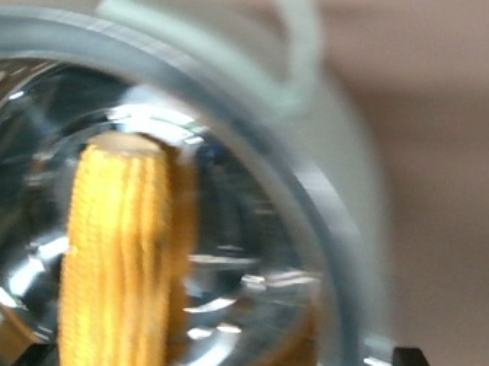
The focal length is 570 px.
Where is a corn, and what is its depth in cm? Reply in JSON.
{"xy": [117, 266], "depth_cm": 23.3}
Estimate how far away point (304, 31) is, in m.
0.290
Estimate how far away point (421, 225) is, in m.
0.311
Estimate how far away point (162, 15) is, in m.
0.198
